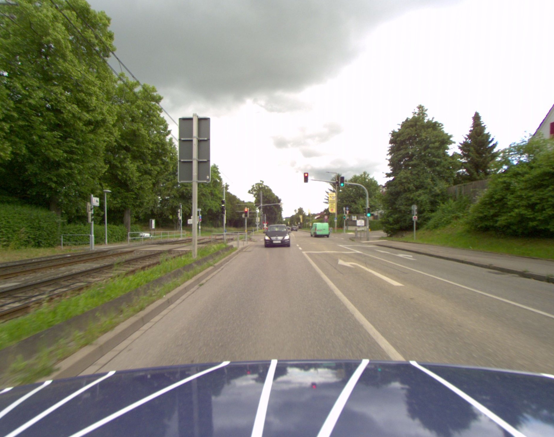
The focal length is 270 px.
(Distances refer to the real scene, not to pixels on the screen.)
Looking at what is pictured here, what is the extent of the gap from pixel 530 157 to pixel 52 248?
2639 cm

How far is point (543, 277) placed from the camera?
798 cm

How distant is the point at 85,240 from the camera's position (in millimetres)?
18601

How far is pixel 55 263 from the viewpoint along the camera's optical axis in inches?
467

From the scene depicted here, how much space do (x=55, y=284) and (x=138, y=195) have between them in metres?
19.2

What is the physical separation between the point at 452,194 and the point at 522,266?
1417cm

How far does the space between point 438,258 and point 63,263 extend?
17.1m

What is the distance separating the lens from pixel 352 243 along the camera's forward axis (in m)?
24.0

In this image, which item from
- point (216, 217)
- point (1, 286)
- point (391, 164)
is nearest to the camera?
point (1, 286)

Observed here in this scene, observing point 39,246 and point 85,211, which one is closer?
point 39,246

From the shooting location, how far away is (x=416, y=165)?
80.9 ft

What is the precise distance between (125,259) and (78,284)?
20.4 feet

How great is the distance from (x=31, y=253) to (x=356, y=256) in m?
16.1

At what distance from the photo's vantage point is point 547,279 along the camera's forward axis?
25.3ft

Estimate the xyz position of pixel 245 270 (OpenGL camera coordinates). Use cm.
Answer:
(-114, -189, -970)

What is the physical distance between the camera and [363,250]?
1680 cm

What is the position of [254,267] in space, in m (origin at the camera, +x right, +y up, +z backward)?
(-0.87, -1.90, -10.33)

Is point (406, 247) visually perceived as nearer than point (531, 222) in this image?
No

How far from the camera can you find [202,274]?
8.08 metres

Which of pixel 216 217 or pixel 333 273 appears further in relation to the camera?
pixel 216 217

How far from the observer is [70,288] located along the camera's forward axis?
7.24 m

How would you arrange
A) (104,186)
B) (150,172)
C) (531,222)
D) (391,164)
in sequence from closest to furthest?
(531,222)
(104,186)
(150,172)
(391,164)

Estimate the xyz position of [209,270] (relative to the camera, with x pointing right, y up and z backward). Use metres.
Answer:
(-2.27, -1.75, -8.97)
